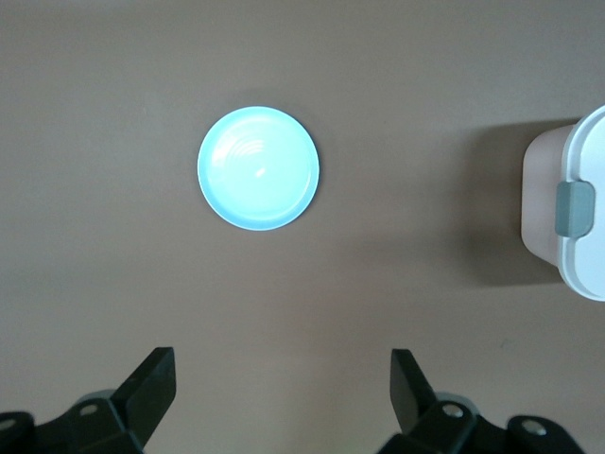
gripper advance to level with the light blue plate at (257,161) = 41.2 centimetres
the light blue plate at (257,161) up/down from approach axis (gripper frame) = 13.4 centimetres up
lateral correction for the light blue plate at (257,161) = left
